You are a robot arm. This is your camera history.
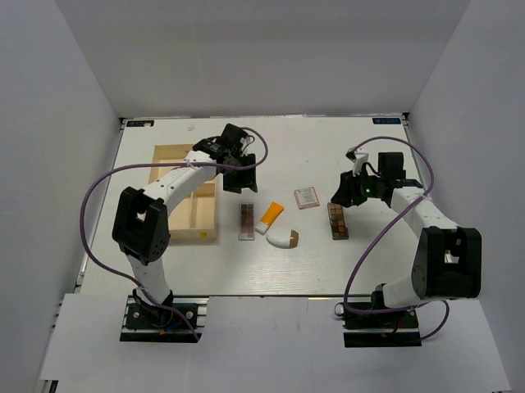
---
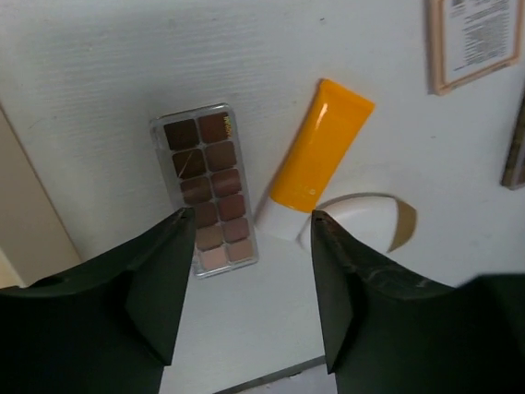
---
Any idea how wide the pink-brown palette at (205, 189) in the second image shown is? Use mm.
52 millimeters
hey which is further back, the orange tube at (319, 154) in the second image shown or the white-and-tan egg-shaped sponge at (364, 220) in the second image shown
the white-and-tan egg-shaped sponge
